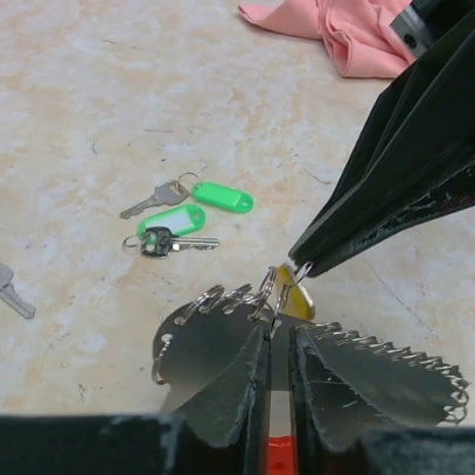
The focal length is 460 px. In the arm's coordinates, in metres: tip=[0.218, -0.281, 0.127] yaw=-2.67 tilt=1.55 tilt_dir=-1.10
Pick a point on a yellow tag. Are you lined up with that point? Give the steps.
Yellow tag: at (299, 306)
Where the gripper would land if it went straight down: (273, 454)
Gap right in the picture: about 0.007 m
Gap up in the picture: about 0.023 m
Picture right, in the arm's axes = (cos(yaw), sin(yaw)) = (cos(-2.67), sin(-2.67)) = (-0.891, -0.454)
Picture up, in the arm's axes = (-sin(yaw), cos(yaw)) = (0.454, -0.891)
Move = gap right * picture right + gap up * picture up = 0.007 * (-0.891, -0.454) + 0.023 * (0.454, -0.891) = (0.004, -0.024) m
Goal = tip + move = (0.218, -0.281) + (0.004, -0.024) = (0.222, -0.305) m
Length of the move = sqrt(0.004^2 + (-0.024)^2) = 0.024 m
Lined up (within 0.02 m)? 0.024 >= 0.02, so no
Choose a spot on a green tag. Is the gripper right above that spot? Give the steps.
Green tag: at (210, 193)
Where the gripper would land if it went straight down: (273, 454)
Gap right in the picture: about -0.050 m
Gap up in the picture: about 0.186 m
Picture right, in the arm's axes = (cos(yaw), sin(yaw)) = (cos(-2.67), sin(-2.67)) = (-0.891, -0.454)
Picture up, in the arm's axes = (-sin(yaw), cos(yaw)) = (0.454, -0.891)
Move = gap right * picture right + gap up * picture up = -0.050 * (-0.891, -0.454) + 0.186 * (0.454, -0.891) = (0.129, -0.143) m
Goal = tip + move = (0.218, -0.281) + (0.129, -0.143) = (0.347, -0.424) m
Length of the move = sqrt(0.129^2 + (-0.143)^2) = 0.193 m
Lined up (within 0.02 m)? 0.193 >= 0.02, so no
